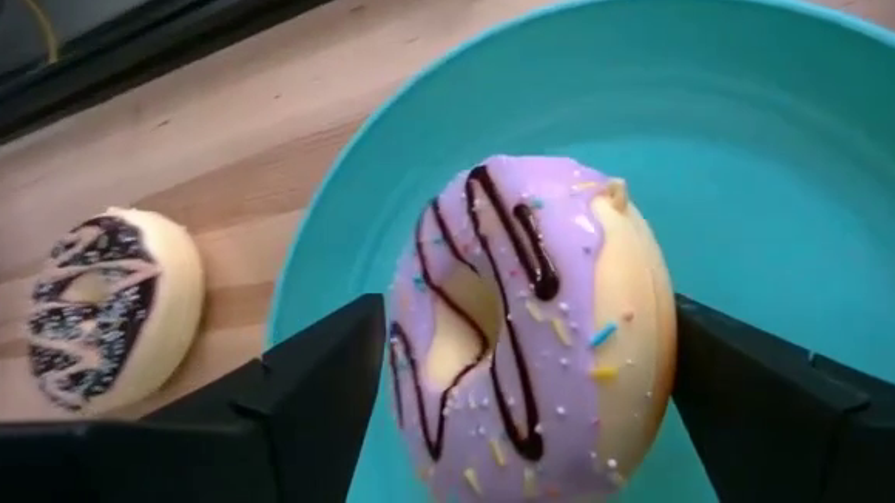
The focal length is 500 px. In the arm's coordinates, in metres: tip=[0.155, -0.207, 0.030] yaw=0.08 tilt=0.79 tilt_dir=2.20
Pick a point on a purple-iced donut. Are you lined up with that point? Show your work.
Purple-iced donut: pixel (517, 318)
Where the gripper would land if it went straight down: (528, 312)
Gap right in the image ≈ 0.008 m, after correcting for the viewing angle (in raw pixels, the point is left of the landing spot)
Gap up in the image ≈ -0.005 m
Image right, in the arm's axes = (cos(yaw), sin(yaw)) = (cos(0.08), sin(0.08)) = (0.997, 0.080)
Image up, in the arm's axes = (-sin(yaw), cos(yaw)) = (-0.080, 0.997)
Move = gap right · image right + gap up · image up = 0.008 · (0.997, 0.080) + (-0.005) · (-0.080, 0.997) = (0.008, -0.004) m
Goal = tip + move = (0.155, -0.207) + (0.008, -0.004) = (0.163, -0.211) m
Length of the move = √(0.008² + (-0.004)²) = 0.009 m
Lined up (within 0.02 m)? 0.009 < 0.02, so yes
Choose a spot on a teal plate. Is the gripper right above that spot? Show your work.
Teal plate: pixel (780, 148)
Where the gripper would land if it went straight down: (528, 312)
Gap right in the image ≈ 0.054 m
Gap up in the image ≈ 0.041 m
Image right, in the arm's axes = (cos(yaw), sin(yaw)) = (cos(0.08), sin(0.08)) = (0.997, 0.080)
Image up, in the arm's axes = (-sin(yaw), cos(yaw)) = (-0.080, 0.997)
Move = gap right · image right + gap up · image up = 0.054 · (0.997, 0.080) + 0.041 · (-0.080, 0.997) = (0.051, 0.045) m
Goal = tip + move = (0.155, -0.207) + (0.051, 0.045) = (0.206, -0.162) m
Length of the move = √(0.051² + 0.045²) = 0.068 m
Lined up (within 0.02 m)? 0.068 ≥ 0.02, so no
